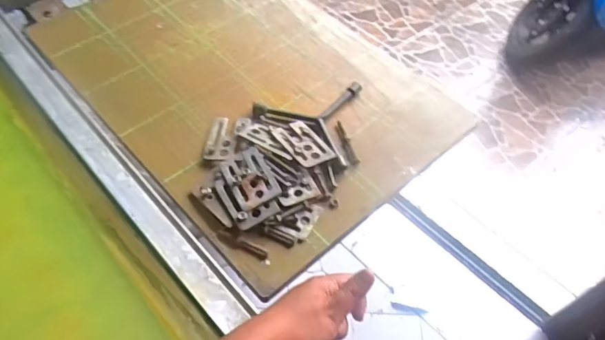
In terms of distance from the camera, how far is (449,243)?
159.8 cm

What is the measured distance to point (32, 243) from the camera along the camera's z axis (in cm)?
57.0

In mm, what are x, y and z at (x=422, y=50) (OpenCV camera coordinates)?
(532, -532, 2189)

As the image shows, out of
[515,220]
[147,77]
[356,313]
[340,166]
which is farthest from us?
[515,220]

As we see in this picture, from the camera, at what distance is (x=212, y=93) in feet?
2.303

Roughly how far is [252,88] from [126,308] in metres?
0.345

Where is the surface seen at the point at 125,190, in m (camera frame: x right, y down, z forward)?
(-0.203, 0.024, 0.563)

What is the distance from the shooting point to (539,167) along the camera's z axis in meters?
1.826

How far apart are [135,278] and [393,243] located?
3.788ft

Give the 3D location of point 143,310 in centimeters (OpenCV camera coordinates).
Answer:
(-16.7, 14.8, 51.7)

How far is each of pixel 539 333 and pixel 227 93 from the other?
45.02 inches

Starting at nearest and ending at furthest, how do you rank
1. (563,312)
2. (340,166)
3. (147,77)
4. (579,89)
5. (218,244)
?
1. (218,244)
2. (340,166)
3. (147,77)
4. (563,312)
5. (579,89)

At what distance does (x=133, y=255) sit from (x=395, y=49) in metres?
1.815

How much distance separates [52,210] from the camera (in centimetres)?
58.9

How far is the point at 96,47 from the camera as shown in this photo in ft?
2.454

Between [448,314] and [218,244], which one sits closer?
[218,244]

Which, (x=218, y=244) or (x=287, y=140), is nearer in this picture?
(x=218, y=244)

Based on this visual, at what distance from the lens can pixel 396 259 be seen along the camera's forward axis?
1.559 meters

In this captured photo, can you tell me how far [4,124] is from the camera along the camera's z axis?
0.649 m

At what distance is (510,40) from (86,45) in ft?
6.477

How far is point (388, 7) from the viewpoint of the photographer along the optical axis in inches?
93.00

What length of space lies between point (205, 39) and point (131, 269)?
0.390 meters
